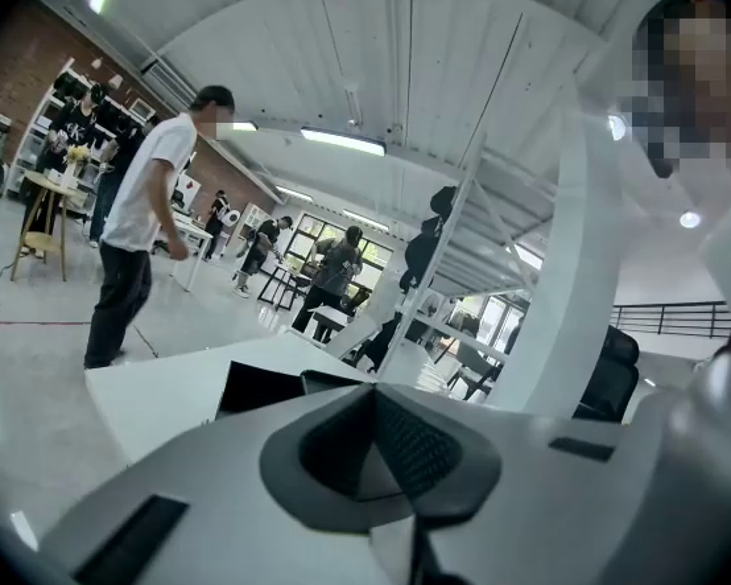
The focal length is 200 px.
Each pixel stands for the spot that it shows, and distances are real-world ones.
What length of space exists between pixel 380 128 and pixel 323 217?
2823 mm

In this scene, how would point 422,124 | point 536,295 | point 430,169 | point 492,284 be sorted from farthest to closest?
point 430,169 > point 422,124 > point 492,284 > point 536,295

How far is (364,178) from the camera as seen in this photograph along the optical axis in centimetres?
345.4

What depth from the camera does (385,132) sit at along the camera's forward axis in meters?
2.09

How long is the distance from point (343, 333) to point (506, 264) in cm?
94.8

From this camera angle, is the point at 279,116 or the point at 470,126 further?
the point at 279,116

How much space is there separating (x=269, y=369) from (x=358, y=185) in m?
4.18

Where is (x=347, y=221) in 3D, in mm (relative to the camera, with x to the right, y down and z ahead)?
(-430, -1707, 4579)

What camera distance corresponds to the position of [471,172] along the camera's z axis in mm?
748

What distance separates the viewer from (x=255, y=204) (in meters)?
4.68

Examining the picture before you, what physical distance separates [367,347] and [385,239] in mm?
4451

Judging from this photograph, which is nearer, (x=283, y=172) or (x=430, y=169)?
(x=430, y=169)

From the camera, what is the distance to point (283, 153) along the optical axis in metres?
3.55

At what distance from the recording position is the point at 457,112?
139.6cm

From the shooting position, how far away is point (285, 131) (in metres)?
2.48

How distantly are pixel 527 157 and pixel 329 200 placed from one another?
13.159 feet

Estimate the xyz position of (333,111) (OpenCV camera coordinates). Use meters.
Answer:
(-0.430, -2.345, 2.015)

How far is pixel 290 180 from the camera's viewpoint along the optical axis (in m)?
4.26

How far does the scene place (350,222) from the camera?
180.23 inches

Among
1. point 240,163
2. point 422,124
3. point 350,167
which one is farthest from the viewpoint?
point 240,163

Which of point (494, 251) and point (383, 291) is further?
point (383, 291)

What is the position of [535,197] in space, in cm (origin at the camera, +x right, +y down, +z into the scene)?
(92.8, -51.5, 82.1)

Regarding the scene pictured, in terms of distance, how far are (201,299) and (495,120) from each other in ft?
12.52
